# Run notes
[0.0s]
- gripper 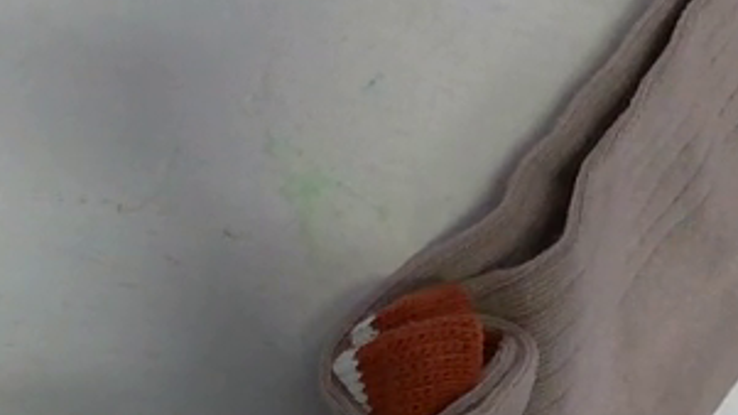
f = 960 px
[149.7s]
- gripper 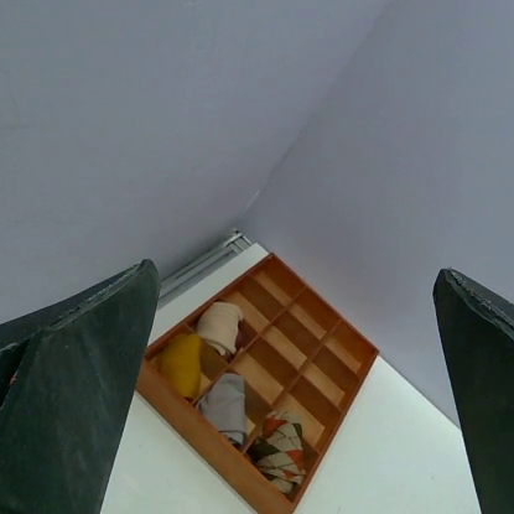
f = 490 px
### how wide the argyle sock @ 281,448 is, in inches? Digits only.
2.5

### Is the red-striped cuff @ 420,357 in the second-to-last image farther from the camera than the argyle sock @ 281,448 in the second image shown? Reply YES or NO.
NO

